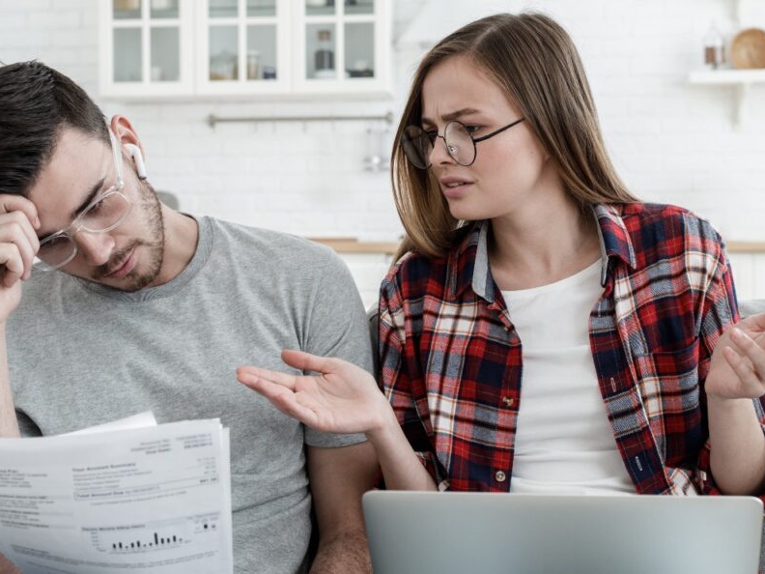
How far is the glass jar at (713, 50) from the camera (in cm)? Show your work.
Edge pixels: (714, 24), (713, 69)
Physical size ~ 20.9 cm
Apparent size = sqrt((714 - 713)**2 + (69 - 24)**2) = 45 px
Focal length ~ 960 px
Distance from the camera = focal length * physical size / apparent size = 960 * 20.9 / 45 = 445.9 cm
